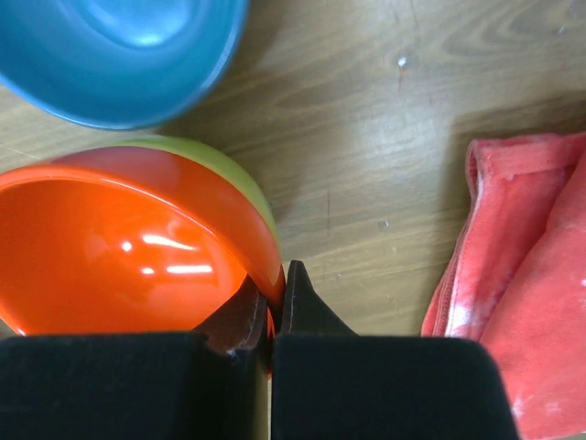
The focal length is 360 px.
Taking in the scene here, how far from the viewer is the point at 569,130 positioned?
17.8cm

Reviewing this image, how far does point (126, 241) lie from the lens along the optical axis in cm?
16.1

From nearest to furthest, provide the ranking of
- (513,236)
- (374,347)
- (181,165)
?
(374,347)
(181,165)
(513,236)

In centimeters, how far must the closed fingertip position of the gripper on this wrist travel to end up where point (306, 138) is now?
7.6

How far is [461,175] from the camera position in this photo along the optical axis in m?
0.194

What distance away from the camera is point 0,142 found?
0.202m

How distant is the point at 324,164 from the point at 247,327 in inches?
5.14

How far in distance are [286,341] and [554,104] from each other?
0.199 metres

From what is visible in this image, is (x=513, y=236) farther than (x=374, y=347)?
Yes

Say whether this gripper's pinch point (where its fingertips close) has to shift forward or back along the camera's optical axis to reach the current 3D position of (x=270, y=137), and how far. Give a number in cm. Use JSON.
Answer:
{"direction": "forward", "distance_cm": 4.1}

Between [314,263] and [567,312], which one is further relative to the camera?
[314,263]

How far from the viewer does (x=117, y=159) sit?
106mm

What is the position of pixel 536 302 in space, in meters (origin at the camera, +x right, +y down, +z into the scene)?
(0.112, 0.038, 0.165)

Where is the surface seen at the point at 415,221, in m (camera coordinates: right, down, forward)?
(0.070, 0.000, 0.211)

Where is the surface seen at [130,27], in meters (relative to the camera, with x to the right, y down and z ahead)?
(-0.076, -0.089, 0.163)

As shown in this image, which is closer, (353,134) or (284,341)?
(284,341)

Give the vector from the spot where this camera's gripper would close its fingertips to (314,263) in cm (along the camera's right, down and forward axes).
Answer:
(1.8, 0.7, 8.4)

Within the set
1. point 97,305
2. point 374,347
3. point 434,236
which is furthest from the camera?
point 434,236

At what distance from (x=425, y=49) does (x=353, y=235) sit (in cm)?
10.6

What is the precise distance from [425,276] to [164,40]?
0.654 ft

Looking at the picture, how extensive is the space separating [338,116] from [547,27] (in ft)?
0.320

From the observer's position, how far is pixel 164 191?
0.315 ft

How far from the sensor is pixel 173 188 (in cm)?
10.0

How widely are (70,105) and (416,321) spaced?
9.45 inches

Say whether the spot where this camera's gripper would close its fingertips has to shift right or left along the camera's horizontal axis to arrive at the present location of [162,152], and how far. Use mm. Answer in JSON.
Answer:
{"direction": "left", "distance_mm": 39}

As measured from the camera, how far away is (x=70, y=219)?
0.143 meters

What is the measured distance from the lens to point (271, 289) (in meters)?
0.107
